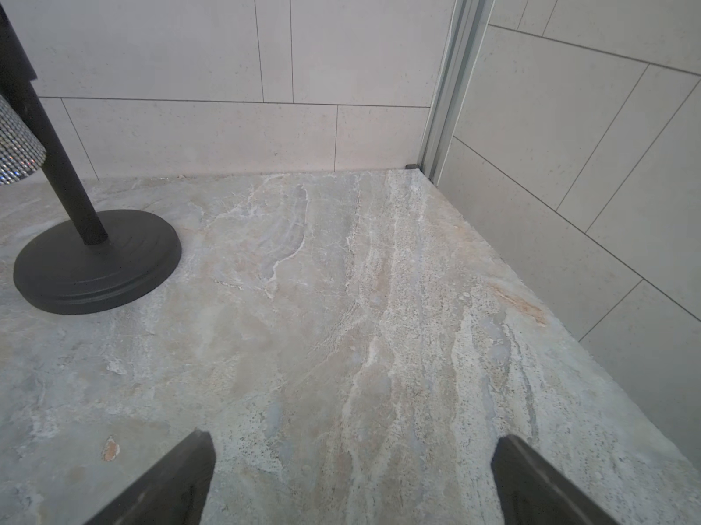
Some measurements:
Quick one: depth of the point at (x=178, y=29) (m)? No need to be exact.
0.32 m
What's the distance to the point at (x=469, y=282) from the camera position (m)? No need to be exact.
0.29 m
Can you measure the point at (x=178, y=29) to the point at (x=469, y=282) (m)? No need to be exact.
0.39 m
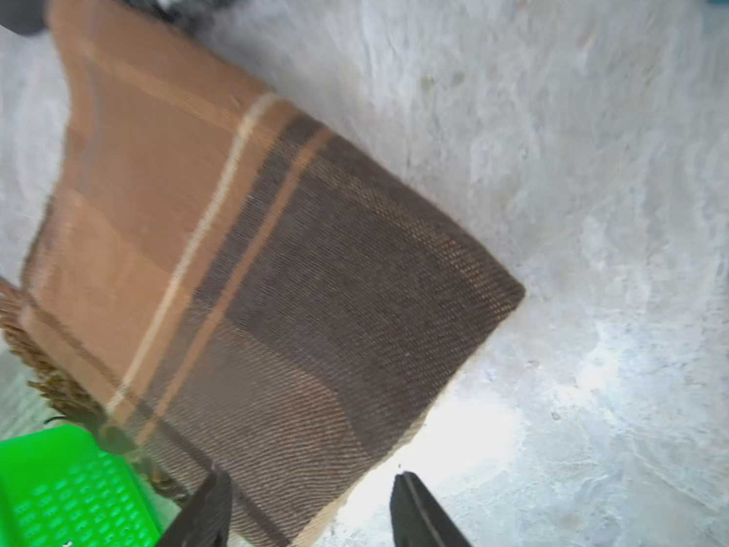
Quick one: depth of the point at (x=593, y=198) (m)? No need to be exact.
0.16 m
What's the distance to the point at (x=522, y=422) from the camera position (m)? No need to be exact.
0.17 m
Can you measure the point at (x=91, y=373) to the point at (x=549, y=13) (m)? No need to be exact.
0.32 m
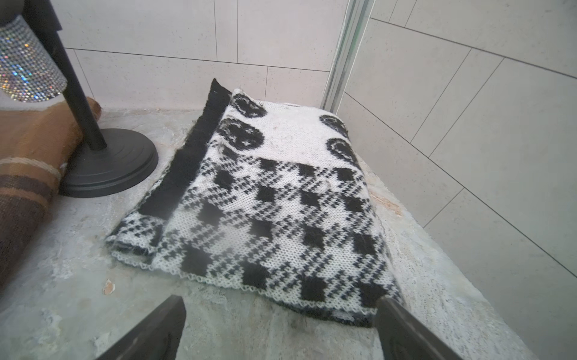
Quick one: depth of the point at (x=315, y=228) (m)? No need to be exact.
0.20 m
What's the distance to the point at (x=104, y=325) from the camera position (m)? No need to be exact.
0.15 m
Can you measure the point at (x=509, y=65) to the point at (x=104, y=325) (m)? No need to be exact.
0.42 m
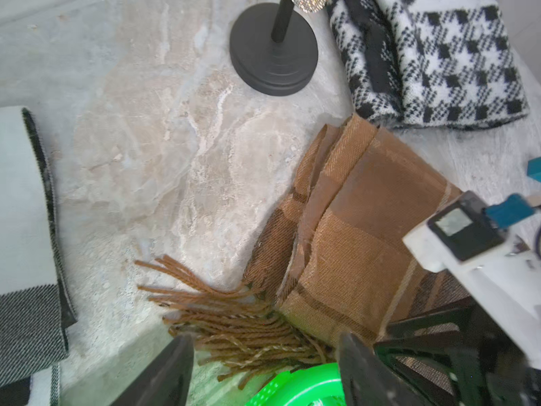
Quick one: depth of the point at (x=401, y=287) (m)? No need to be exact.
0.24 m
What's the distance to the point at (x=321, y=96) from the camera position (m)? No need to be exact.
0.29 m
Can you measure the point at (x=177, y=366) to the point at (x=401, y=287) (m)? No need to be exact.
0.24 m
